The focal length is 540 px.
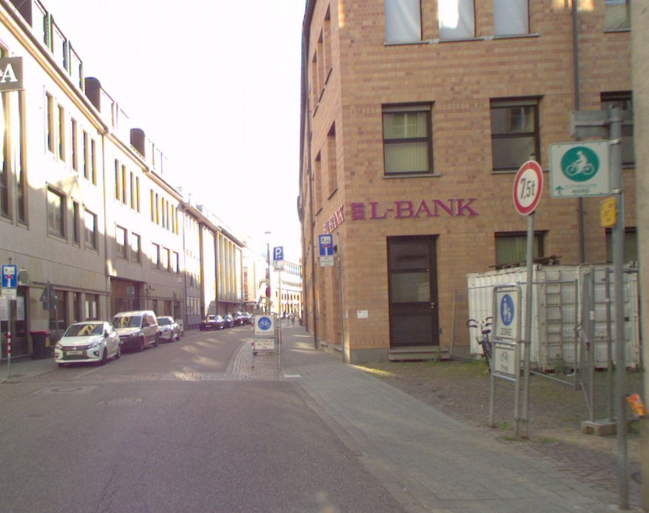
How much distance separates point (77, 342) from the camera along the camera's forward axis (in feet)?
53.3

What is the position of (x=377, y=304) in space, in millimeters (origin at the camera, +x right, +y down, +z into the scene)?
(1358, 1386, 16074)

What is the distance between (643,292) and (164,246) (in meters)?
41.0

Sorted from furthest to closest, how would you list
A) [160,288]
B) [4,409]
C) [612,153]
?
[160,288] → [4,409] → [612,153]

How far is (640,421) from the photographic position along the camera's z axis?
4489 millimetres

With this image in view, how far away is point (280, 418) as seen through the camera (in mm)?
7713

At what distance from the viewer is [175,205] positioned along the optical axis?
46878mm

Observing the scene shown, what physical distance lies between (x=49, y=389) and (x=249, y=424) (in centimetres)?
580

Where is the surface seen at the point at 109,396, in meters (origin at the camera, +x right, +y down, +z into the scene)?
(-4.00, 2.56, 9.35)

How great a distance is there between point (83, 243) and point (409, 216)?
16826 millimetres

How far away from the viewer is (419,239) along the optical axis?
16.8 meters

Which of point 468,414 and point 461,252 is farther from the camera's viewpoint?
point 461,252

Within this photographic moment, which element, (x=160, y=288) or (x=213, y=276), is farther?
(x=213, y=276)

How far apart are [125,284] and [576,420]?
30.6 meters

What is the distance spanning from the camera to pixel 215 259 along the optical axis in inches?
2584

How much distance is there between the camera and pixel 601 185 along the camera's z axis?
4.79 meters

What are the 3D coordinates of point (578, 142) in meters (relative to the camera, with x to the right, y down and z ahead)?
(1.86, -0.83, 4.81)

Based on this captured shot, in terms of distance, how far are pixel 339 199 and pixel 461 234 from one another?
3.48 meters

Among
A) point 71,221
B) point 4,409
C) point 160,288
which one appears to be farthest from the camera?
point 160,288

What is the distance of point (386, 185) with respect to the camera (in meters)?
16.4

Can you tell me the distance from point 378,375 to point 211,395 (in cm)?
451

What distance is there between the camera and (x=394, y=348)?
16.1 m
